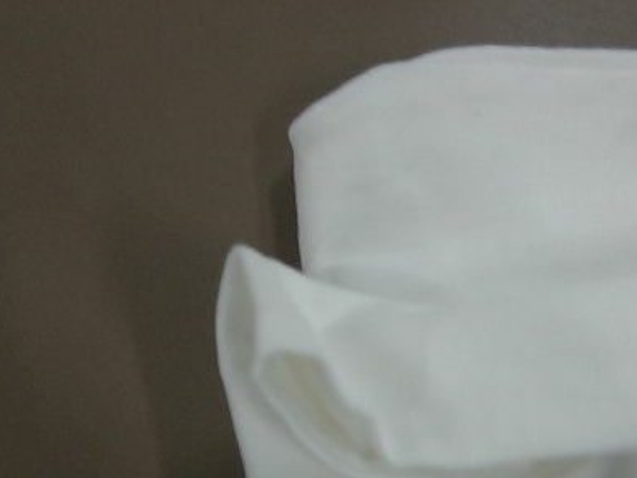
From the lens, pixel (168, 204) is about 207 mm away.
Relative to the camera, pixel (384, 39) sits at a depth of 224 mm.
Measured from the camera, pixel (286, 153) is 212 mm away.
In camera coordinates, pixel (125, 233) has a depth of 205 mm.
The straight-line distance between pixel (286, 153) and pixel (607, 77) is 95 mm.
